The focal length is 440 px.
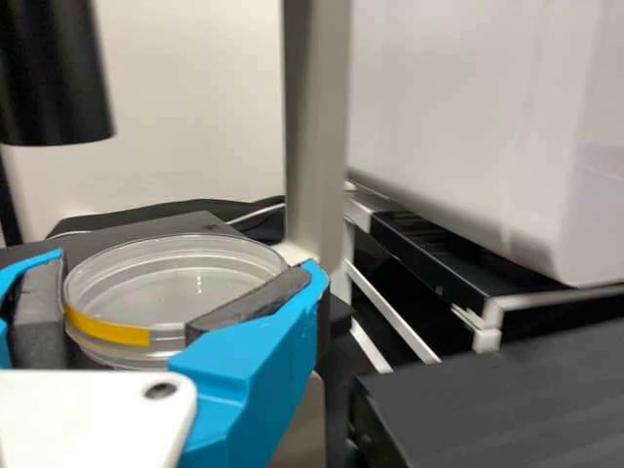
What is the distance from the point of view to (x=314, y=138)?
0.239 meters

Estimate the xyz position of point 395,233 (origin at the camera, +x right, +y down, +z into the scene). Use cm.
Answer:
(6.6, 0.2, 33.3)

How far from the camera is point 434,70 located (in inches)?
11.68

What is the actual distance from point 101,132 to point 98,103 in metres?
0.011

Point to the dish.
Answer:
[186, 293]

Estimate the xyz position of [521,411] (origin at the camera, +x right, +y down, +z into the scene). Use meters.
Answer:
(0.080, 0.068, 0.167)

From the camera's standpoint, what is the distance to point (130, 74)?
68.9 centimetres

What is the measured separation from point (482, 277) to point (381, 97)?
0.180 meters

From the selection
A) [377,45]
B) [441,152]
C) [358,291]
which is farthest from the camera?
[358,291]

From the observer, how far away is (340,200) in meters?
0.253

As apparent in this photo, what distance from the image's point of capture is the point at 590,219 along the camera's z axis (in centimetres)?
22.4

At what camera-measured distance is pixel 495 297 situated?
0.778 feet

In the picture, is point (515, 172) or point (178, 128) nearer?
point (515, 172)

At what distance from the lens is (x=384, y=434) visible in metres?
0.159

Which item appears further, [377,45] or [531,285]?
[377,45]

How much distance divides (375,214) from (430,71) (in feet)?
0.395

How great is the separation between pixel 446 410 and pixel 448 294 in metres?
0.113

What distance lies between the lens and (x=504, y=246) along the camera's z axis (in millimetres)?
249
